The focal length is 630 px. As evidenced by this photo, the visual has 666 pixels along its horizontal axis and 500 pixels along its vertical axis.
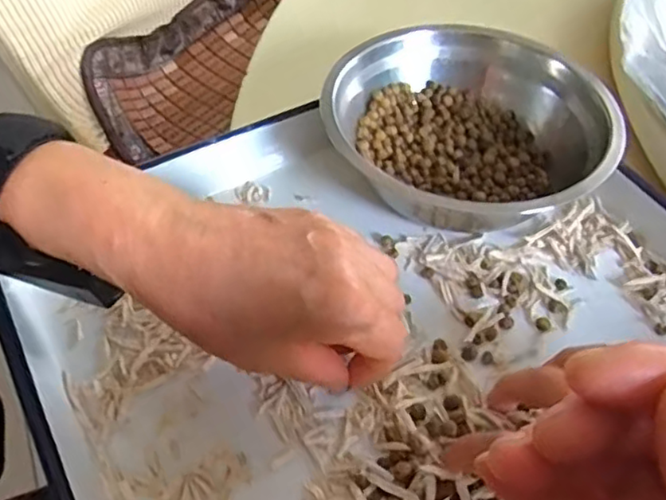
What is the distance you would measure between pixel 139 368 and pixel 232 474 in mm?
75

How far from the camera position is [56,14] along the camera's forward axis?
2.455 ft

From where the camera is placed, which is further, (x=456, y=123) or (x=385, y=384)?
(x=456, y=123)

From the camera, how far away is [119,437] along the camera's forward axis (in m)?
0.307

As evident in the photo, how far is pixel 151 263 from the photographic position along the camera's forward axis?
243mm

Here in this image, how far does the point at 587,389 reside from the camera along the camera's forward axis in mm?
151

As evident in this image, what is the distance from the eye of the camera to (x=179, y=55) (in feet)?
3.059

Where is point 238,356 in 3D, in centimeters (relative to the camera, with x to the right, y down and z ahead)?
(-3.9, 4.4, 25.8)

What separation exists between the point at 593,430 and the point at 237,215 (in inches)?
6.59

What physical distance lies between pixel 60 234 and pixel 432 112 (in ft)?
0.911

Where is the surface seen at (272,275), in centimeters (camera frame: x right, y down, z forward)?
(-2.4, 1.0, 24.8)

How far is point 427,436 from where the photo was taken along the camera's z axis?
30.1 centimetres

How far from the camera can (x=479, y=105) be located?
44.2cm

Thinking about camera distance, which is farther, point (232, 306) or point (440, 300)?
point (440, 300)

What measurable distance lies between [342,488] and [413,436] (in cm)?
4.1

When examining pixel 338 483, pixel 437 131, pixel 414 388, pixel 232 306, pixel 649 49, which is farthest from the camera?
pixel 437 131

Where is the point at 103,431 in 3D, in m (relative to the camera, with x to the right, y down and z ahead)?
(-0.112, 0.089, 0.308)

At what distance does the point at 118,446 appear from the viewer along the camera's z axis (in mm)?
305

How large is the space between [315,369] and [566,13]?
425 millimetres

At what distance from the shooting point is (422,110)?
44.0 centimetres

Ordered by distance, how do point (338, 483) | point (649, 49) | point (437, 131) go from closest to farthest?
1. point (338, 483)
2. point (649, 49)
3. point (437, 131)

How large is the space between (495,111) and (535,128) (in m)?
0.030

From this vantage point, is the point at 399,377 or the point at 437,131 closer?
the point at 399,377
